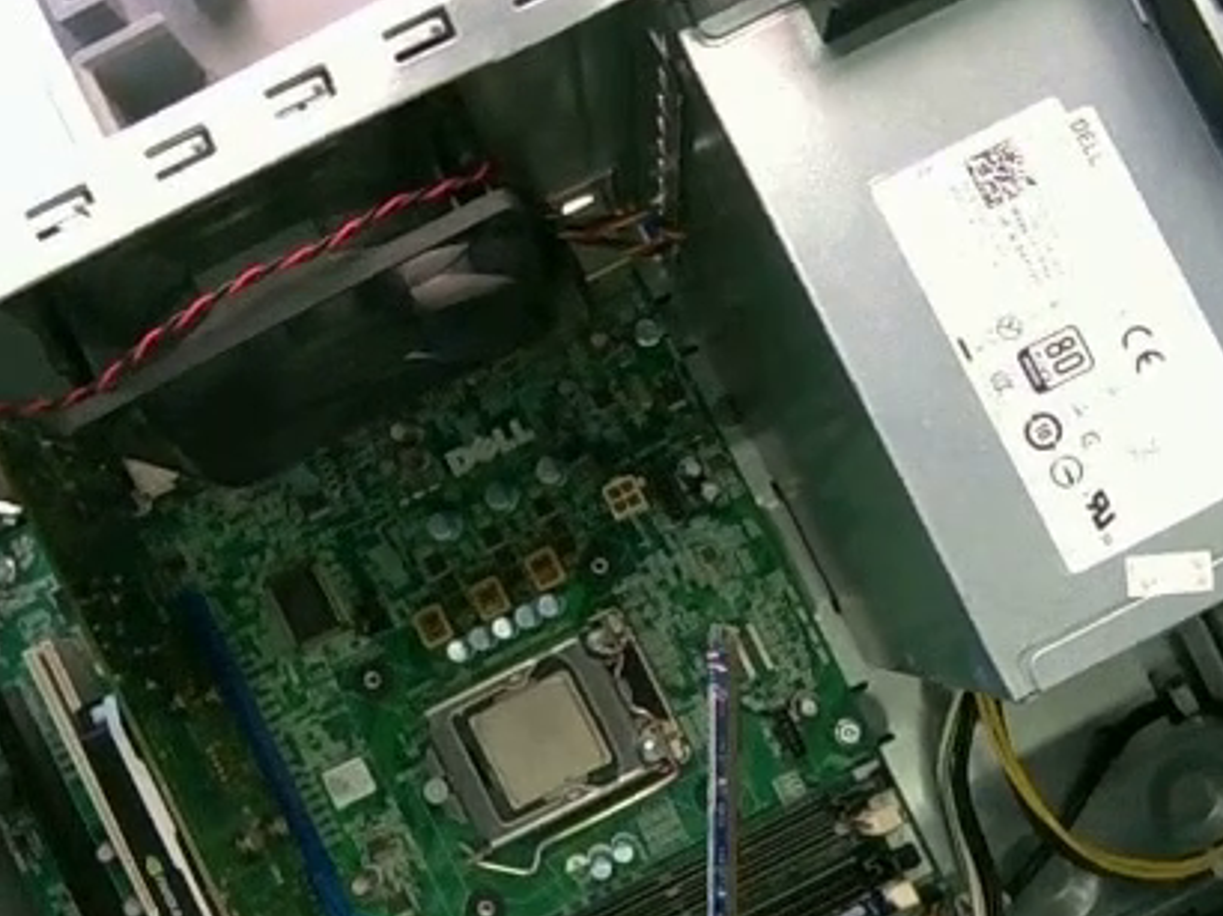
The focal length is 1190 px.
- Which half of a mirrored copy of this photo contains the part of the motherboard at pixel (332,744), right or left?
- Right.
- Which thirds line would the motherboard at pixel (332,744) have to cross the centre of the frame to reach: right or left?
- Right.
